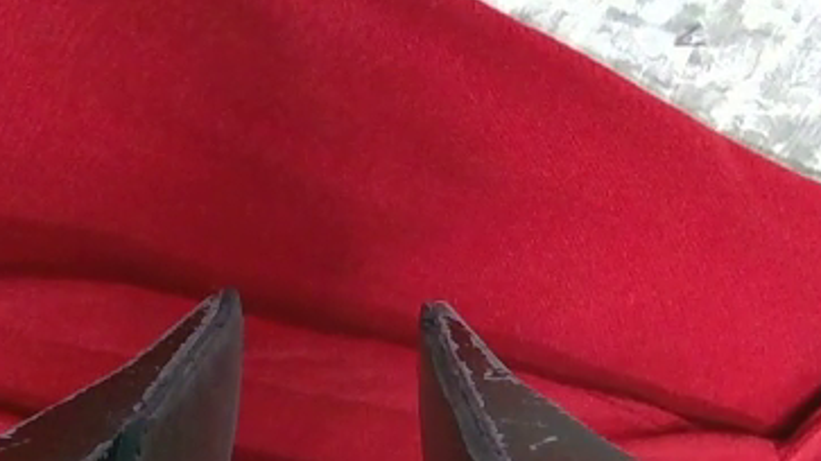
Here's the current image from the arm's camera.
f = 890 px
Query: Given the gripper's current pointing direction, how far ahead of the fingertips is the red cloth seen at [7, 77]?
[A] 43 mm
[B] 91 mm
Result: A
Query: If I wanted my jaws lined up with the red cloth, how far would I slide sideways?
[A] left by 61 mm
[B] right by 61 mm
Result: A
